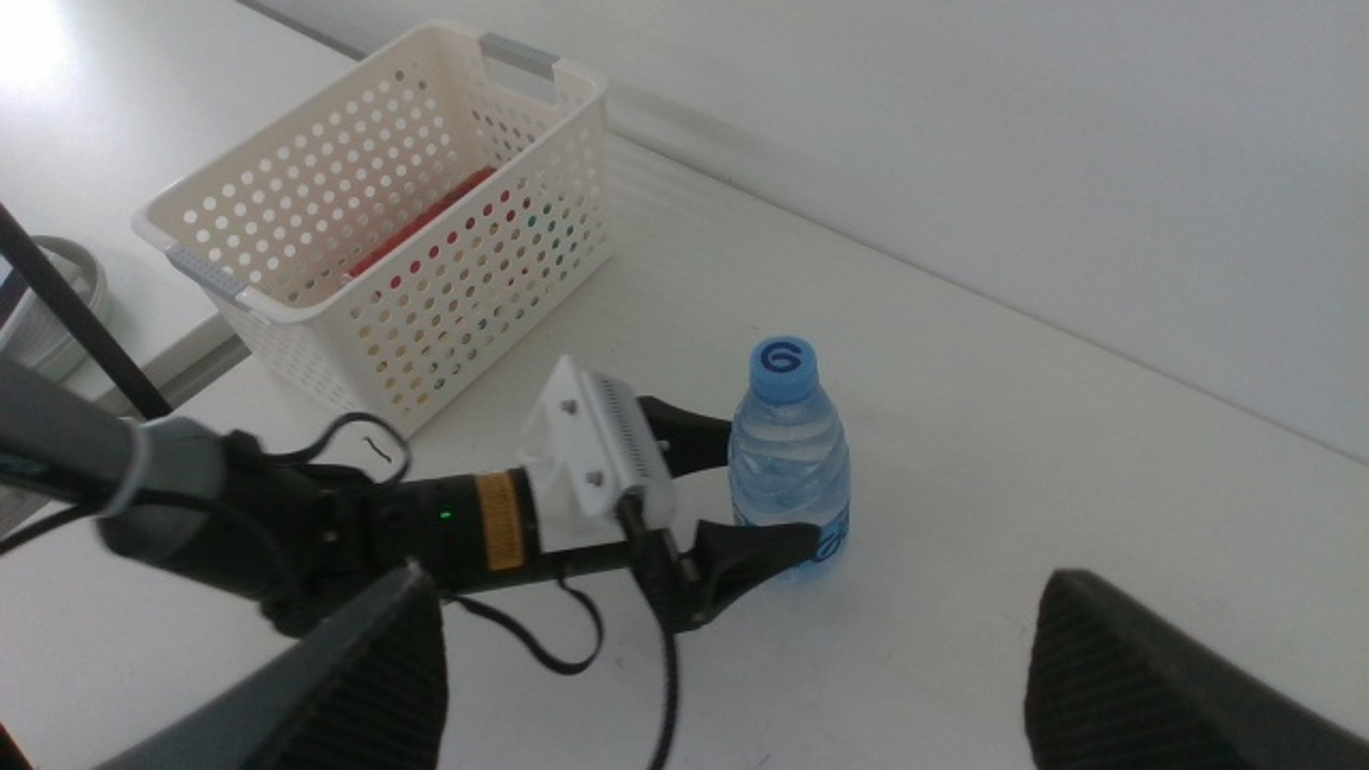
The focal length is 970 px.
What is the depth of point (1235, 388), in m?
0.608
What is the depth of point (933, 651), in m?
0.521
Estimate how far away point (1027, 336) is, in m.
0.648
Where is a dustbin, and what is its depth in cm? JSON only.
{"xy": [463, 236], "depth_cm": 59.1}
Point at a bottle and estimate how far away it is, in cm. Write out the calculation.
Pixel: (790, 463)
Endpoints: (728, 449), (848, 449)
Apparent span = 848 - 728 = 120 px
Real span: about 6.0 cm
Distance from the camera = focal length * real span / apparent span = 970 * 6.0 / 120 = 48.5 cm
